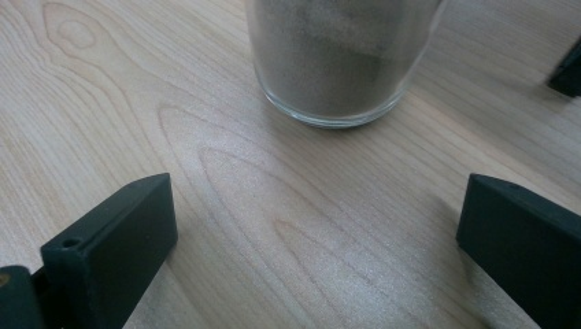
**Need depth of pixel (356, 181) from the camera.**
8.4 centimetres

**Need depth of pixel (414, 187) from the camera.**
8.4 centimetres

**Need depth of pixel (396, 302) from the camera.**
7.0 centimetres

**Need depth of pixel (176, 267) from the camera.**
7.3 centimetres

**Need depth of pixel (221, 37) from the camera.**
11.0 centimetres

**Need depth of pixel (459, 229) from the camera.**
7.0 centimetres

